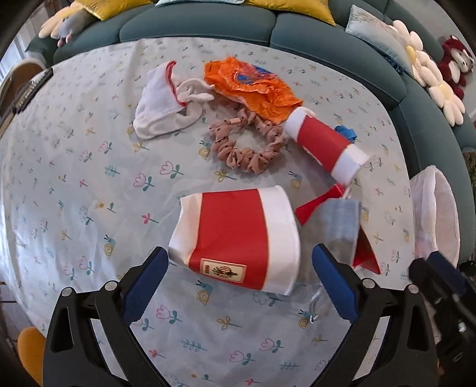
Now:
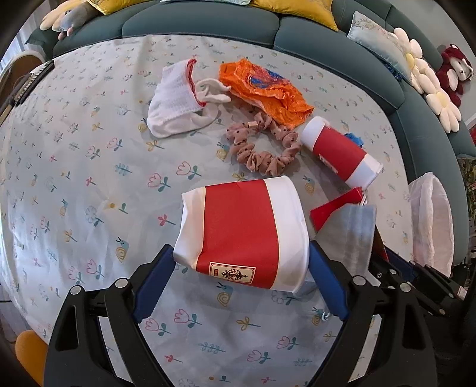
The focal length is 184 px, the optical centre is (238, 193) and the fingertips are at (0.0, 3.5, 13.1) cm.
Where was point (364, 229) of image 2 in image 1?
[346, 226]
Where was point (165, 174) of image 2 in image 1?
[150, 173]
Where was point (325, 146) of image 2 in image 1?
[309, 139]
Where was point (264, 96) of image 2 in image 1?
[246, 91]
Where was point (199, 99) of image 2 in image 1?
[180, 100]
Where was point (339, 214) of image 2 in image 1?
[320, 210]
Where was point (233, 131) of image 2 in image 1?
[215, 128]
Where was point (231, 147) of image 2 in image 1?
[212, 145]
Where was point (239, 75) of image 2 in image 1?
[225, 73]
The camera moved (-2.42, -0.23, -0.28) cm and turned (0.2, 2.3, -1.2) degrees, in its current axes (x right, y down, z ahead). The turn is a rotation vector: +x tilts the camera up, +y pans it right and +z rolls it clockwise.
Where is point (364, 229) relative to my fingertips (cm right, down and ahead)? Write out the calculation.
In image 1: (346, 226)
Lens distortion: too large to triangulate
Estimated depth ≈ 11.7 cm
Right of the camera ≈ 9.8 cm
Down from the camera ≈ 2.9 cm
From the fingertips = (right, down, depth) - fingertips = (9.8, 2.9, 11.7) - (0.0, 3.5, 13.1) = (9.8, -0.6, -1.4) cm
Is that point where the fingertips would close? no
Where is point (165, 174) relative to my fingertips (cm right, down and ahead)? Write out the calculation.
In image 1: (150, 173)
Lens distortion: too large to triangulate
Estimated depth ≈ 16.5 cm
Right of the camera ≈ -6.9 cm
Down from the camera ≈ -1.9 cm
From the fingertips = (right, down, depth) - fingertips = (-6.9, -1.9, 16.5) - (0.0, 3.5, 13.1) = (-6.9, -5.4, 3.4) cm
Is that point where the fingertips would close? no
